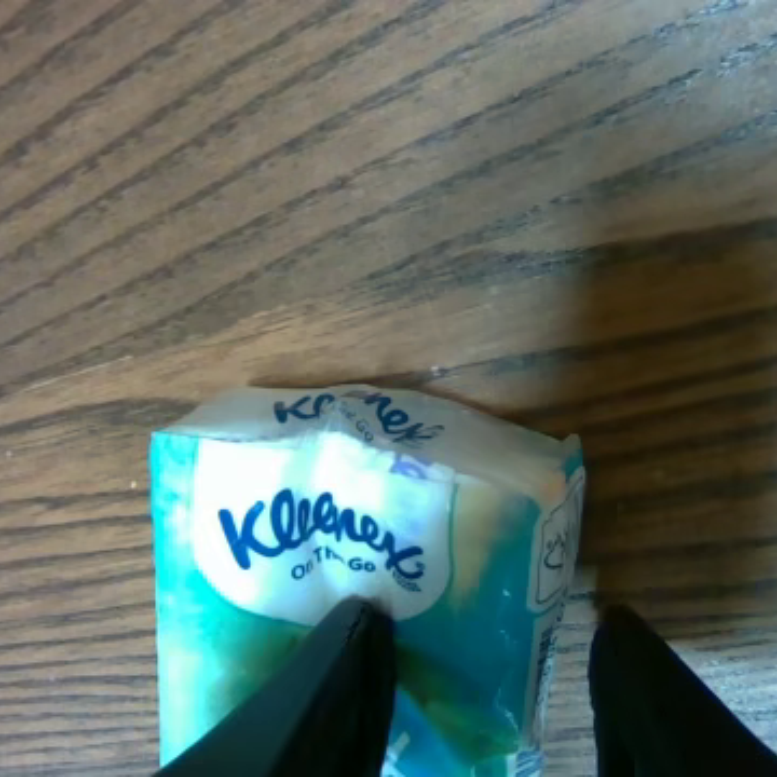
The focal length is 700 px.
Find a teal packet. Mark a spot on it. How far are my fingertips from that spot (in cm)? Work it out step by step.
Where the fingertips would meet: at (473, 638), depth ~ 9.5 cm
Teal packet: at (342, 493), depth ~ 8.4 cm
Ahead = object depth - fingertip depth = 8.4 - 9.5 = -1.1 cm
Right of the fingertips ~ -1.6 cm
Down from the fingertips ~ -2.1 cm
Straight-line distance = sqrt(ahead**2 + right**2 + down**2) = sqrt((-1.1)**2 + (-1.6)**2 + (-2.1)**2) = 2.9 cm
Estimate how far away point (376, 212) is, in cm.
9.6
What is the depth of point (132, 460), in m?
0.116
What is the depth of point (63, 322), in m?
0.113
